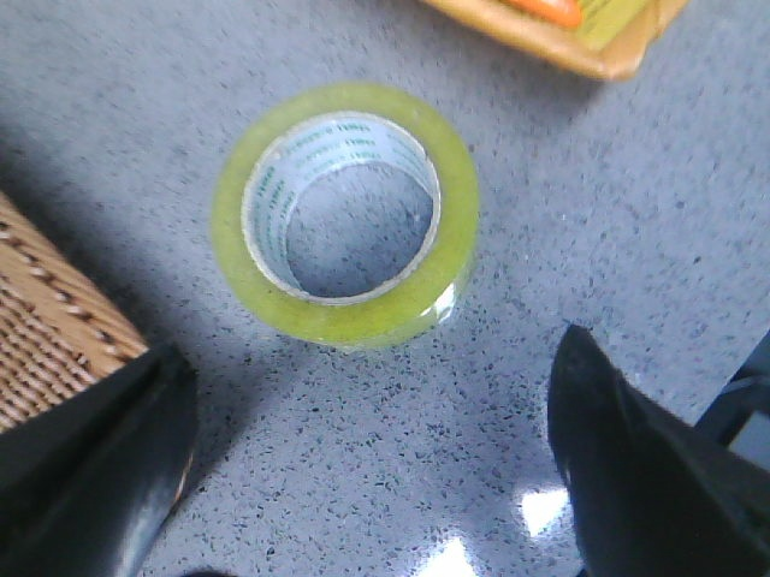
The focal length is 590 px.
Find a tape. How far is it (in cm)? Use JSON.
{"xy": [338, 126], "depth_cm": 25.4}
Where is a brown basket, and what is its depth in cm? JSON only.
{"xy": [60, 319], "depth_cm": 22.9}
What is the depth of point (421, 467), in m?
0.254
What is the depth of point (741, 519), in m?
0.064
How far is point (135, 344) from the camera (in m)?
0.217
